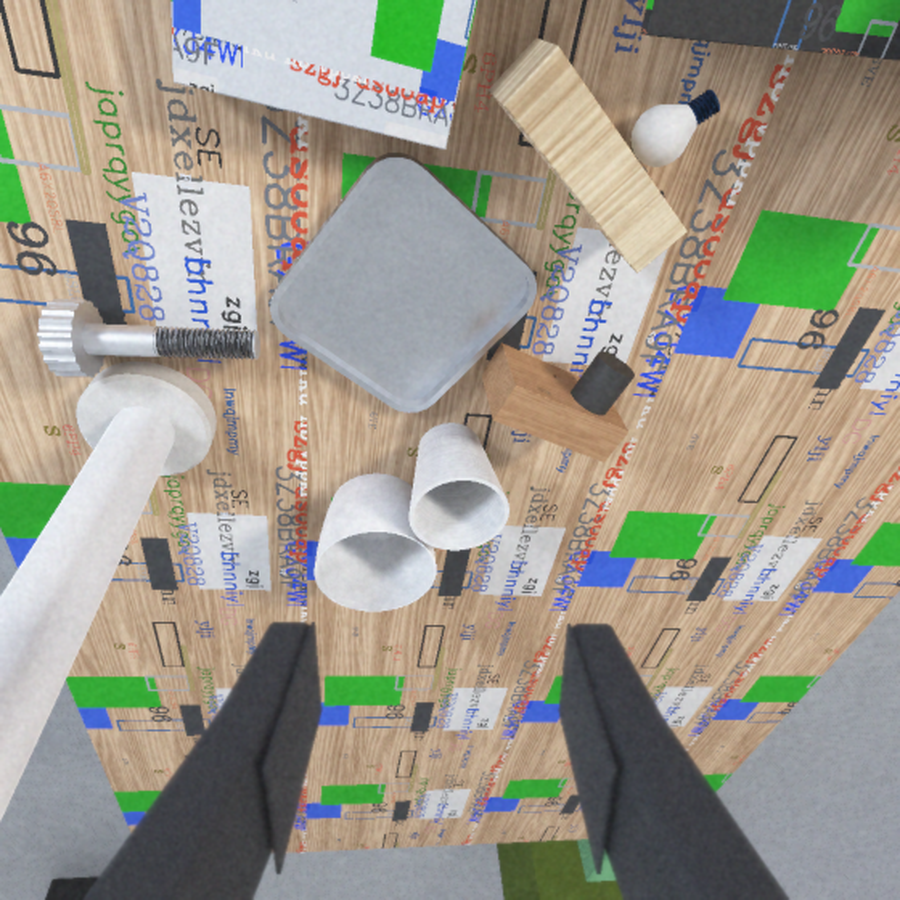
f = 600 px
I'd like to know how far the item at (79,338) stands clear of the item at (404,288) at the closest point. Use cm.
1.2
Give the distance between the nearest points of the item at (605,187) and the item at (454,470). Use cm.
16.1
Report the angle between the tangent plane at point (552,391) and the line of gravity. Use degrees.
0
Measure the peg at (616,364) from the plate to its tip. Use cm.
3.4
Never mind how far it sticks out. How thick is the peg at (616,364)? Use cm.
2.9
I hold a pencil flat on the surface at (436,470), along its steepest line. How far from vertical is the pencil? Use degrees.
8
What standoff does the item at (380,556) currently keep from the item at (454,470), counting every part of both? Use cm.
0.6
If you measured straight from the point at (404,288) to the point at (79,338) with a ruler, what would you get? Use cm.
20.2
